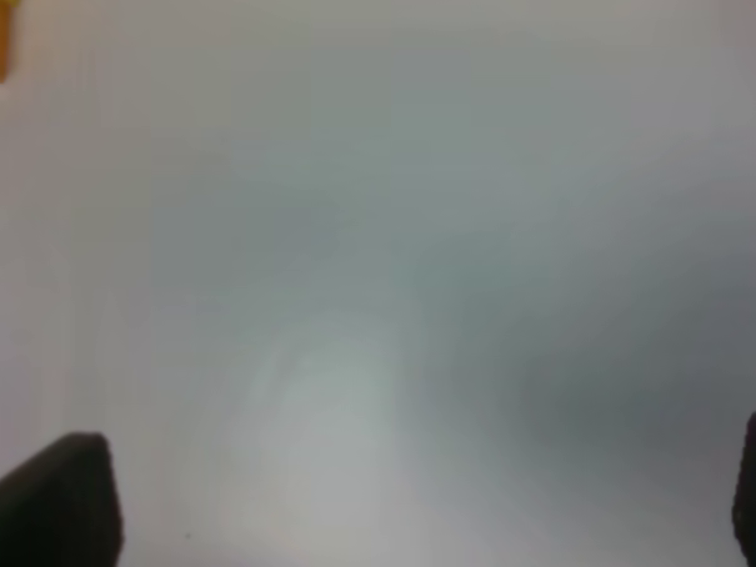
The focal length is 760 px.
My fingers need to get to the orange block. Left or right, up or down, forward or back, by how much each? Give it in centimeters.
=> Left by 18.1 cm, up by 4.6 cm and forward by 29.1 cm.
